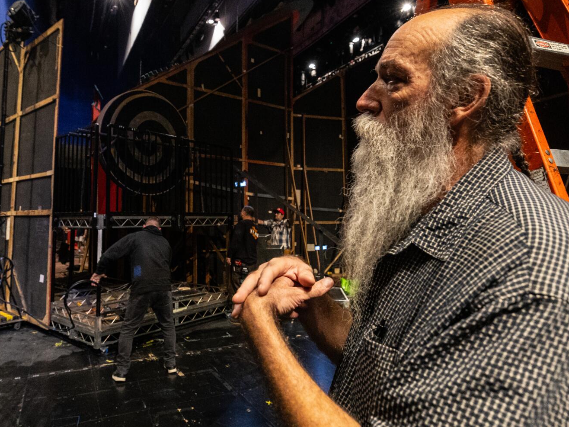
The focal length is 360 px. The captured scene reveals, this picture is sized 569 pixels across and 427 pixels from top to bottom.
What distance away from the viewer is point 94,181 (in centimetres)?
539

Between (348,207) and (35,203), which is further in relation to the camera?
(35,203)

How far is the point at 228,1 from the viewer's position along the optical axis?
8.45m

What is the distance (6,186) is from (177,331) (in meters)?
4.80

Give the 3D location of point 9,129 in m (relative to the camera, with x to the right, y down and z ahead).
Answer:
(-5.94, -1.81, 7.27)

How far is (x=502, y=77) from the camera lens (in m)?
0.92

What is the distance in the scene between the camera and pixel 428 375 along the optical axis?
0.58m

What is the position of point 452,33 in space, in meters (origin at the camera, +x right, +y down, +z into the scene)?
(0.43, -0.46, 0.94)

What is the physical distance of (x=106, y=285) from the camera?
7745 millimetres

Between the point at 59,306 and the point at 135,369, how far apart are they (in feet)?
8.35

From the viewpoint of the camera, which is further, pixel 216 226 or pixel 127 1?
pixel 127 1

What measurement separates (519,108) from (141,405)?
417 centimetres

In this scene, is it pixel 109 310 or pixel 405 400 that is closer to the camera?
pixel 405 400

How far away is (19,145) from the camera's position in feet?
22.6

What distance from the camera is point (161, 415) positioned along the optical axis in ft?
11.6

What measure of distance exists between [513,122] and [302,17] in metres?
9.82

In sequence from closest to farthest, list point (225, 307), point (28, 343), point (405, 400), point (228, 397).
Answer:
point (405, 400) < point (228, 397) < point (28, 343) < point (225, 307)

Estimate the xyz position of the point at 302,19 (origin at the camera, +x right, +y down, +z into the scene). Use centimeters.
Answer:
(45, -517, 949)

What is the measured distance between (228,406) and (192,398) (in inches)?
17.9

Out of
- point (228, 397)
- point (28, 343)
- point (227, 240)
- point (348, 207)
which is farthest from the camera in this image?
point (227, 240)

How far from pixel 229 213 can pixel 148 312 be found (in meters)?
2.62

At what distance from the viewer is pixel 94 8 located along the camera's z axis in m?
9.18

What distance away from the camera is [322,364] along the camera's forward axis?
4953 millimetres
